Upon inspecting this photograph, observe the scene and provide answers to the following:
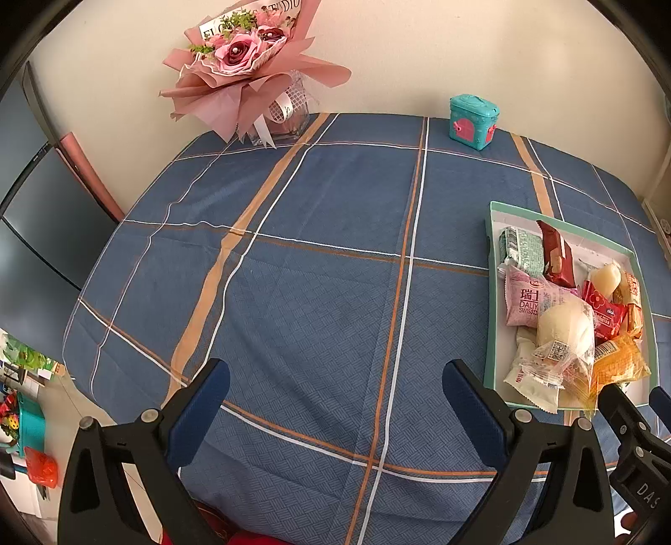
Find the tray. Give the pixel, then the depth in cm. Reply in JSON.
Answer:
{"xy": [489, 268], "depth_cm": 23.9}

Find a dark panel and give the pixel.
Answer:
[38,218]

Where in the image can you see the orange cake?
(621, 365)

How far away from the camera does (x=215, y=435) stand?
0.20 m

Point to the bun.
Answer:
(564, 329)

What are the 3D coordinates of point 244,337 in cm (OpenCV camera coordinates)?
(-9.2, 5.1, 25.0)

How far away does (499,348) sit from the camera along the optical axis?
0.660 ft

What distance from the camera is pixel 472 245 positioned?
263 millimetres

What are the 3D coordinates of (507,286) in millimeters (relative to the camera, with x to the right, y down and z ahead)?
(171, -1, 214)

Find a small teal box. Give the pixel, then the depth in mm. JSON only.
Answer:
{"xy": [474, 122], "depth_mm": 315}

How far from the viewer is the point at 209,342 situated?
25.3 cm

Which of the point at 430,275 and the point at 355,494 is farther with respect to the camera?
the point at 430,275

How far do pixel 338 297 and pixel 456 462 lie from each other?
0.19 m

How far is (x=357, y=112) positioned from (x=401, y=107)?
0.10 metres

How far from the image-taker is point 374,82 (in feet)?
1.32

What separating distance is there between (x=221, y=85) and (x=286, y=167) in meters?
0.19

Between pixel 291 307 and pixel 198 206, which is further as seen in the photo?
pixel 198 206

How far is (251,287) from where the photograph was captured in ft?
0.92

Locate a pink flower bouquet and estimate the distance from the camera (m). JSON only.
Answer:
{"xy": [248, 80], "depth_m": 0.291}

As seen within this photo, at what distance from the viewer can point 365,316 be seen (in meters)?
0.24

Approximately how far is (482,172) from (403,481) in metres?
0.41

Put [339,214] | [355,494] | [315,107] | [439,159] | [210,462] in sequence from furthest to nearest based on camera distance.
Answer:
[315,107] → [439,159] → [339,214] → [210,462] → [355,494]

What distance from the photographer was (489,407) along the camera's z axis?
0.221 ft
